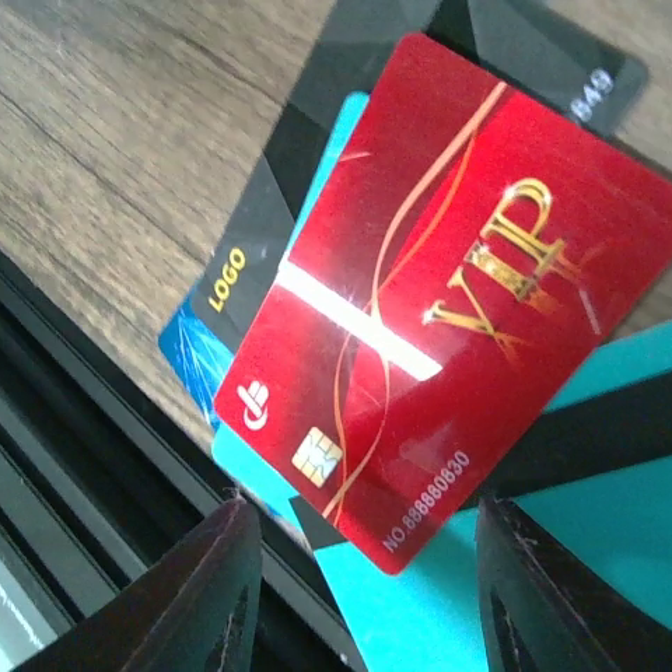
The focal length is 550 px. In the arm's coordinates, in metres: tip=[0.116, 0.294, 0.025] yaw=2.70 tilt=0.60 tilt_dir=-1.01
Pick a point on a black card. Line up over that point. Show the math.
Black card: pixel (520, 41)
Going straight down, the gripper lands at: (398, 508)
Gap right in the picture ≈ 0.020 m
Gap up in the picture ≈ 0.081 m
Picture right, in the arm's axes = (cos(yaw), sin(yaw)) = (cos(2.70), sin(2.70)) = (-0.904, 0.427)
Picture up, in the arm's axes = (-sin(yaw), cos(yaw)) = (-0.427, -0.904)
Move = gap right × picture right + gap up × picture up = 0.020 × (-0.904, 0.427) + 0.081 × (-0.427, -0.904) = (-0.053, -0.065) m
Goal = tip + move = (0.116, 0.294) + (-0.053, -0.065) = (0.063, 0.229) m
Distance to move = √((-0.053)² + (-0.065)²) = 0.084 m
Lined up before moving (within 0.02 m)? 0.084 ≥ 0.02, so no
